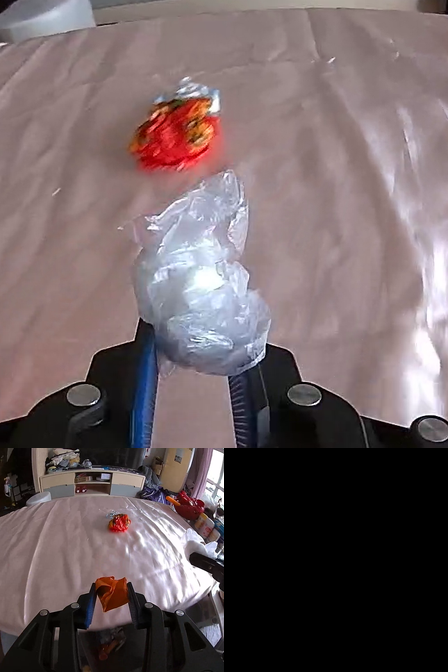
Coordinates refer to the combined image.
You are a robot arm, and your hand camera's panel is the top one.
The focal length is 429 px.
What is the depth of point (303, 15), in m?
0.473
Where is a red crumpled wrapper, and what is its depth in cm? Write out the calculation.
Position in the image: (179, 134)
Edges: (150, 108), (210, 149)
Size in pixels = sqrt((210 - 150)^2 + (149 - 108)^2) = 73 px
Physical size ≈ 5.4 cm
Distance from the camera = focal length * physical size / size in pixels = 429 * 5.4 / 73 = 31.7 cm
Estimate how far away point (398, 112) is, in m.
0.320
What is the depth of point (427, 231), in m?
0.239
